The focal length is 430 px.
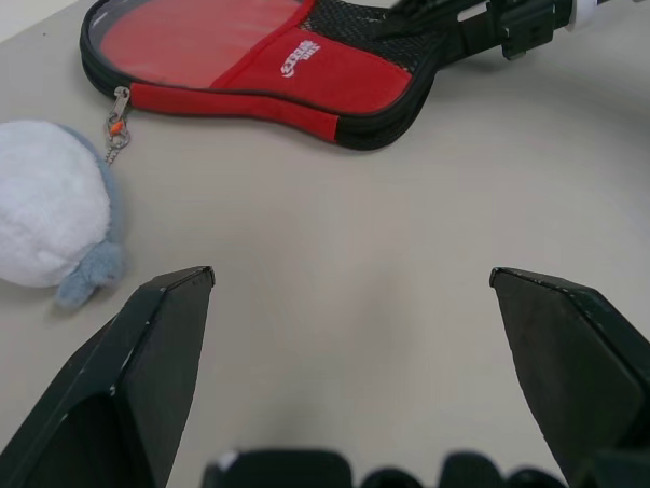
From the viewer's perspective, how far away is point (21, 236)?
0.535 ft

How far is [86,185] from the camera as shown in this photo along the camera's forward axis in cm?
18.5

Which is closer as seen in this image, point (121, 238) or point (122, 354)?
point (122, 354)

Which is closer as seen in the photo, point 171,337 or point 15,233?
point 171,337

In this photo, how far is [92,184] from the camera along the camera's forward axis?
0.188m

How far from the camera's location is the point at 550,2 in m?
0.242

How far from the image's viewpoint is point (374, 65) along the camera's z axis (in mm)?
267

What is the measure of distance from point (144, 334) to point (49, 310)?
148 mm

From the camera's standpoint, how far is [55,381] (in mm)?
60

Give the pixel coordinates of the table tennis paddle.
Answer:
(190, 28)

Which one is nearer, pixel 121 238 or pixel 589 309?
pixel 589 309

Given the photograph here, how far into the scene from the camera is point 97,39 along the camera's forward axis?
0.286 metres

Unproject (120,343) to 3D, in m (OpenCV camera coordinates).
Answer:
(-0.031, 0.015, 0.064)

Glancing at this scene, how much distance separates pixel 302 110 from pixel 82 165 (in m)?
0.123

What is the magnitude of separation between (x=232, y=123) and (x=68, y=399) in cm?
23.2

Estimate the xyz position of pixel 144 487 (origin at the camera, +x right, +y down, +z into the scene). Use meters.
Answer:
(-0.028, 0.038, 0.065)

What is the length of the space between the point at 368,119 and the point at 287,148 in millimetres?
50

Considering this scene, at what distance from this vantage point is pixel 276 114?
0.259 m
